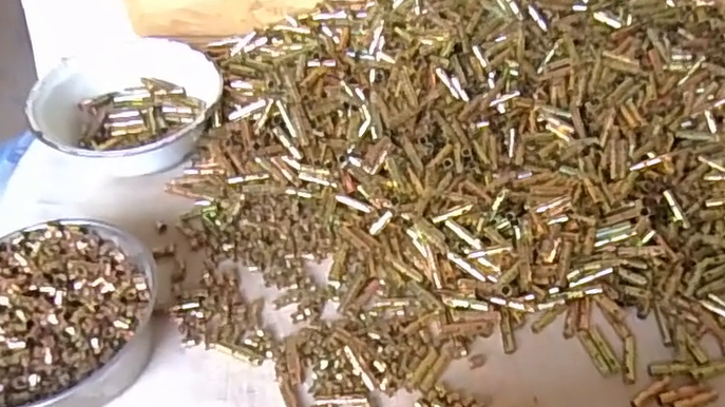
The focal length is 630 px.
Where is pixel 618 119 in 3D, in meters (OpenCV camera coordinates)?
(0.264, -0.086, 0.620)

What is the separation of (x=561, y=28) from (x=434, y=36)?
0.452ft

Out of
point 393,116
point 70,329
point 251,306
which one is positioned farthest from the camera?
point 393,116

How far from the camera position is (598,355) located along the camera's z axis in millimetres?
494

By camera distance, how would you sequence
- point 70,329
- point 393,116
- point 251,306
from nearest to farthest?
point 70,329 < point 251,306 < point 393,116

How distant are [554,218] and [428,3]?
0.958ft

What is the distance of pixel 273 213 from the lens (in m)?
0.612

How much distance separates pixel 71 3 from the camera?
0.790 meters

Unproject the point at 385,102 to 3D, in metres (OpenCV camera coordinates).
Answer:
(0.027, -0.105, 0.651)

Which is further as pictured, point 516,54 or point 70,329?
point 516,54

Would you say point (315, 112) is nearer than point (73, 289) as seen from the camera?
No

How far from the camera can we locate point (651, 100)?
2.023ft

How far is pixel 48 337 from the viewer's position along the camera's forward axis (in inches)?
19.23

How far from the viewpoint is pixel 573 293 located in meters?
0.525

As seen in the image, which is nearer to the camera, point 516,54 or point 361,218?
point 361,218

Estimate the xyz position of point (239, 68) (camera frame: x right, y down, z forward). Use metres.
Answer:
(-0.131, -0.149, 0.704)

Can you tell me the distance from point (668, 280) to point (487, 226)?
16.3 centimetres

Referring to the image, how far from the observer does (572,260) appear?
1.735 feet

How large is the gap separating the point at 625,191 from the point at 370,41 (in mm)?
319

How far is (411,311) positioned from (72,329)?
0.258 metres

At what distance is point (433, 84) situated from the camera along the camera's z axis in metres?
0.661

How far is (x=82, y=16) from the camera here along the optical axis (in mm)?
800

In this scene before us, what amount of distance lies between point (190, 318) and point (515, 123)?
14.67 inches
